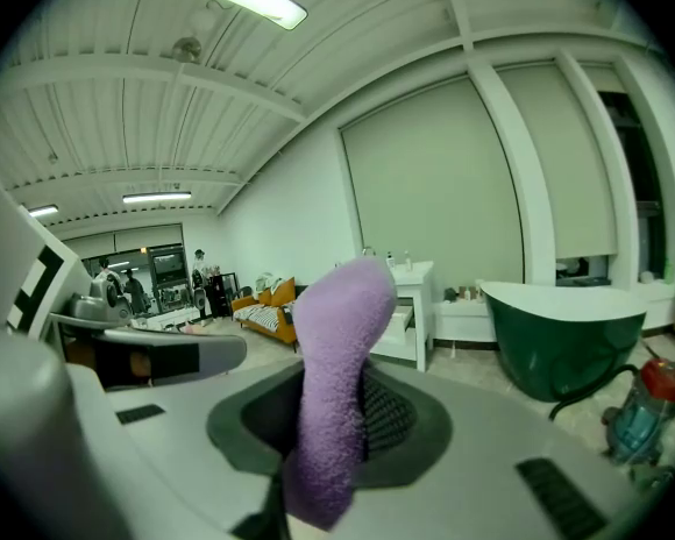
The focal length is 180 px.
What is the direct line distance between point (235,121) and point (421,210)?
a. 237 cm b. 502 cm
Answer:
a. 237 cm
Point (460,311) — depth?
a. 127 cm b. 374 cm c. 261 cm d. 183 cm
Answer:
a. 127 cm
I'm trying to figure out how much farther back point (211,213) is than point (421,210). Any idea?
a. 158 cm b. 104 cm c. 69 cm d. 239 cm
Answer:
d. 239 cm
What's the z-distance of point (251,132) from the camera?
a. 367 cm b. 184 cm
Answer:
b. 184 cm
